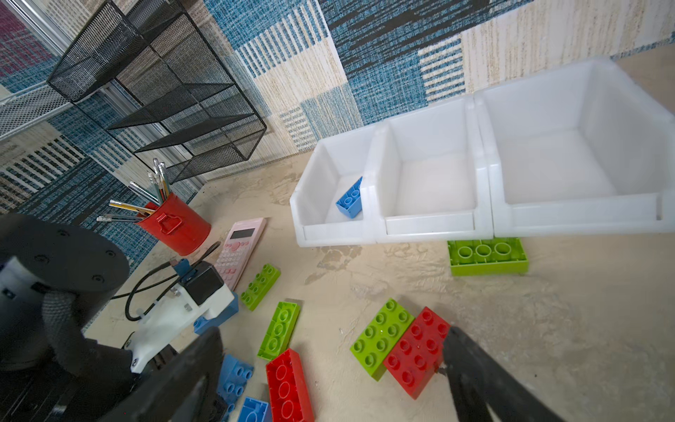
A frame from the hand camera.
> Subtracting the camera distance of the red lego at pixel 413,361 from that of the green lego at pixel 265,277, is the result positive or negative?
positive
> Would packing the green lego at pixel 265,277 away shrink the tally of items left of the gripper in the camera's view?
yes
> To make the green lego at pixel 265,277 as far from the camera as the green brick at pixel 378,339, which way would the green lego at pixel 265,277 need to move, away from the camera or toward the camera?
toward the camera
> If the photo were a map with north at the top, would the green lego at pixel 265,277 be south of the red lego at pixel 413,361?
no
> Suppose the camera were aimed squarely at the green lego at pixel 265,277. Which way, right or left, should it pan to center the red lego at pixel 413,361?
right
